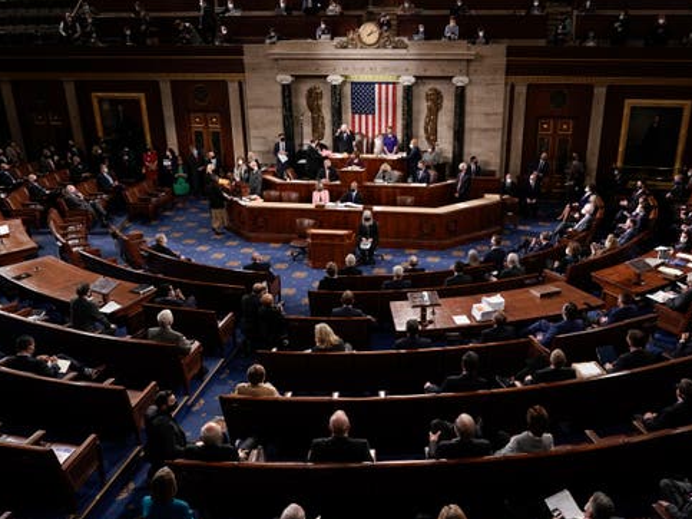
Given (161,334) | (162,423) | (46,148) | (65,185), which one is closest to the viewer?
(162,423)

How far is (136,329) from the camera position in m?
7.58

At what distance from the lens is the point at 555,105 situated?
14842mm

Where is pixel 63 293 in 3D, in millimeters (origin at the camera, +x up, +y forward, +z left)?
(-431, 7910, 3555)

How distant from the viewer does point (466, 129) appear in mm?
15262

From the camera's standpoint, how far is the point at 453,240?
12.0m

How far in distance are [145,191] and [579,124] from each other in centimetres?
1067

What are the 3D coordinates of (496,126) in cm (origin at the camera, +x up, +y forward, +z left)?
(335, 1509, -381)

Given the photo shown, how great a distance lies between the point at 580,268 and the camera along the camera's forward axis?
8165mm

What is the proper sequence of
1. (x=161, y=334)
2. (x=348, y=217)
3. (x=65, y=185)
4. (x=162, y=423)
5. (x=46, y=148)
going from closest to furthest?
(x=162, y=423) < (x=161, y=334) < (x=348, y=217) < (x=65, y=185) < (x=46, y=148)

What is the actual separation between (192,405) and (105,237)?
766 cm

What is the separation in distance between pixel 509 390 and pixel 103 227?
36.4 ft

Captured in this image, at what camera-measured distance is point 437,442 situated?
14.4 ft

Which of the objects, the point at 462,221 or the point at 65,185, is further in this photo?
the point at 65,185

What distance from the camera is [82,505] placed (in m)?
4.91

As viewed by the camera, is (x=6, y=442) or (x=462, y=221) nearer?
(x=6, y=442)

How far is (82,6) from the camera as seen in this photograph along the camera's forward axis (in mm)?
18391

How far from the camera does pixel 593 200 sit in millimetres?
10680

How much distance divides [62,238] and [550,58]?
446 inches

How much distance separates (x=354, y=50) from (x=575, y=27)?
223 inches

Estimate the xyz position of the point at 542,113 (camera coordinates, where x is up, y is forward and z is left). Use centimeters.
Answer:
(366, 1496, -495)

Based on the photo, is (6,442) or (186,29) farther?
(186,29)

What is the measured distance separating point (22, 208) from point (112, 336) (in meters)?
7.61
